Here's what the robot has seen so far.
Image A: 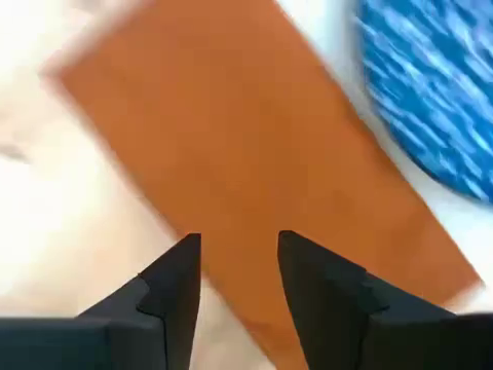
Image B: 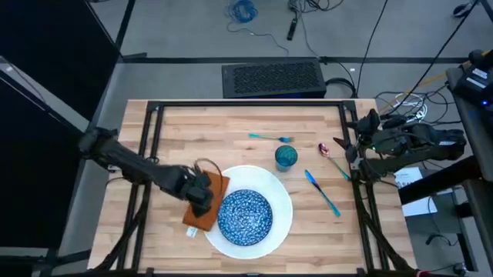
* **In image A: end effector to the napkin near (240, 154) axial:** 0.08 metres
